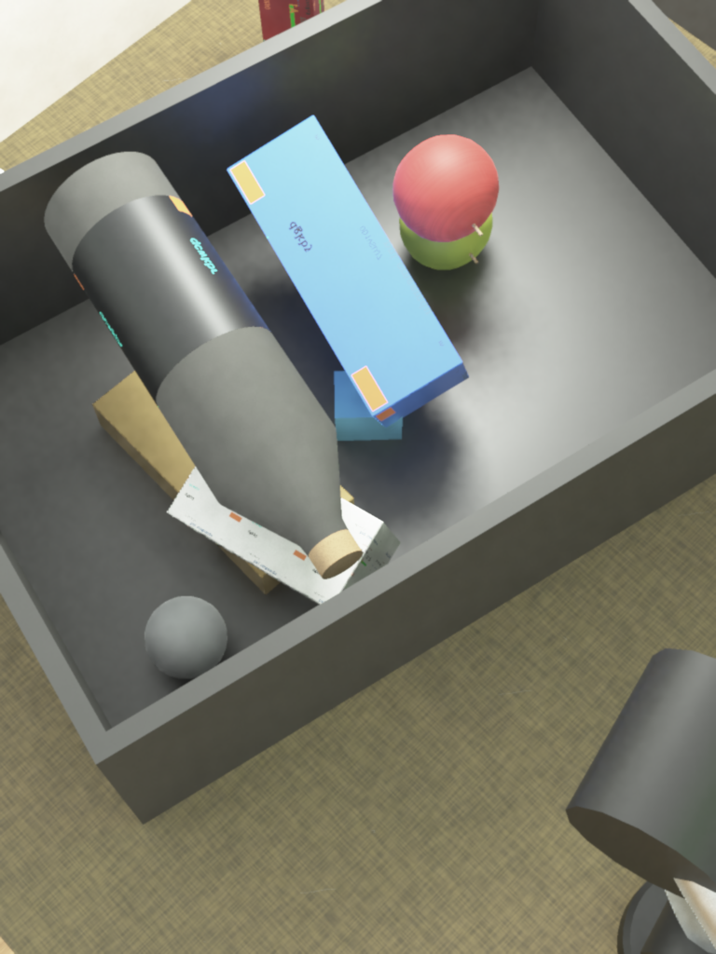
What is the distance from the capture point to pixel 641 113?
3.673 ft

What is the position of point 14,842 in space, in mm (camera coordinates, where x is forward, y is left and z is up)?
(982, 231, -246)

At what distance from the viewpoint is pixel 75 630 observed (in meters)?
1.041

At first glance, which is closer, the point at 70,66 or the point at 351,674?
the point at 351,674

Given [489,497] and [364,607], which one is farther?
[489,497]

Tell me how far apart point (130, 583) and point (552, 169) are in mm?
483

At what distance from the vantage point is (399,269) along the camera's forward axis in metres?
1.011

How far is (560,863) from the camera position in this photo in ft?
3.174

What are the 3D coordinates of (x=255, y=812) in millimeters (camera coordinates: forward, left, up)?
(986, 69, -227)

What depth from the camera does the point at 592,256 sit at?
1.161 metres

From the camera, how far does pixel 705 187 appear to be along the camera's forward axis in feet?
3.587

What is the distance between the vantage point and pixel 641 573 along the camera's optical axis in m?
1.051

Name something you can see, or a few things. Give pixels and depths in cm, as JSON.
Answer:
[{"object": "box", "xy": [348, 273], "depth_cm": 101.6}, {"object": "ball", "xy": [185, 637], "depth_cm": 97.9}]

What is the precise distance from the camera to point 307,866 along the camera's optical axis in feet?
3.184

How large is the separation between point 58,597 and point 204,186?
1.091ft

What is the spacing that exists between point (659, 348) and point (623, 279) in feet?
0.222

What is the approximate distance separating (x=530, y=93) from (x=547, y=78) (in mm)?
18

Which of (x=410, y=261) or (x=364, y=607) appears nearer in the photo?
(x=364, y=607)
